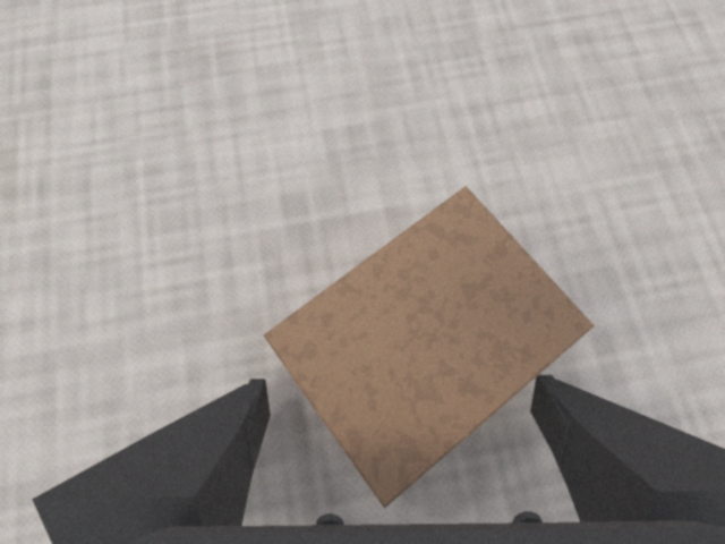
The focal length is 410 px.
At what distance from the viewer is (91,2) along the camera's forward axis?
185mm

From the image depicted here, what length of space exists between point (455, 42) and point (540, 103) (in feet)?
0.150

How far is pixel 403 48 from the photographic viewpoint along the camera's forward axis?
179mm

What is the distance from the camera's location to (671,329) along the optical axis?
5.77 inches

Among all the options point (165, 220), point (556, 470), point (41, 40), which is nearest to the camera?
point (556, 470)

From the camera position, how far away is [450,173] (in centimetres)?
16.3

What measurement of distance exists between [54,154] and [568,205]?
0.204 meters

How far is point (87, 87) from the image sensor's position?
17.3 cm

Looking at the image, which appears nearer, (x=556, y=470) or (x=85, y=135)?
(x=556, y=470)

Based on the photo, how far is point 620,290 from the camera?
0.150 meters

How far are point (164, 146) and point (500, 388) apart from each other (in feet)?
0.501

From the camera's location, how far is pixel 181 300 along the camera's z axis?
14.9 cm

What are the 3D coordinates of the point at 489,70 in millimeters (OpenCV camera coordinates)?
(54, -86, 176)

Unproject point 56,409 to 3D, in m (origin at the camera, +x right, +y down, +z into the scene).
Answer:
(-0.104, 0.047, 0.139)

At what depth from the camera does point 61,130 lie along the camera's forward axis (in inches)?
6.61

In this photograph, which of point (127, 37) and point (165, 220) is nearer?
point (165, 220)
